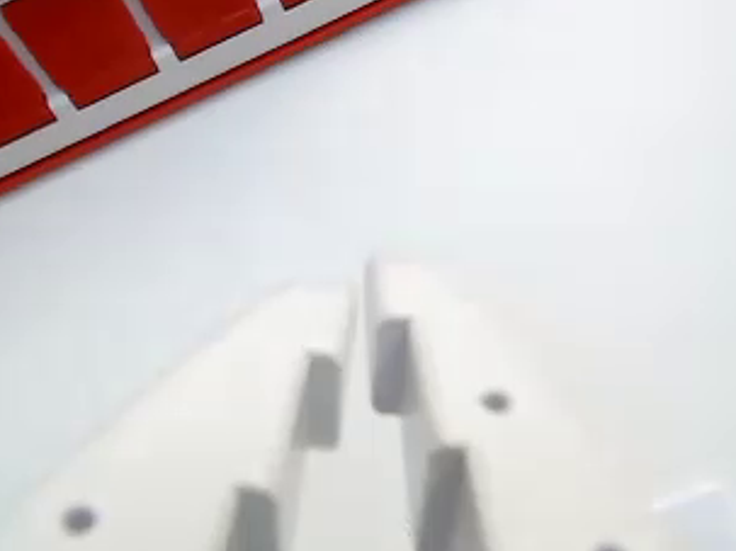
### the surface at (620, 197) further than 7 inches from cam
Yep.

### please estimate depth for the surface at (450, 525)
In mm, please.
78 millimetres, roughly.

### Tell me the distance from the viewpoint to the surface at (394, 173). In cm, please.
Somewhere near 23.4 centimetres.

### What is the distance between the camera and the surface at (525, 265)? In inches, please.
9.3 inches.

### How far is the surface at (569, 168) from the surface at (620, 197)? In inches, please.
They're about 0.6 inches apart.

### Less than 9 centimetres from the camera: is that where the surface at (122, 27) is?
Nope.

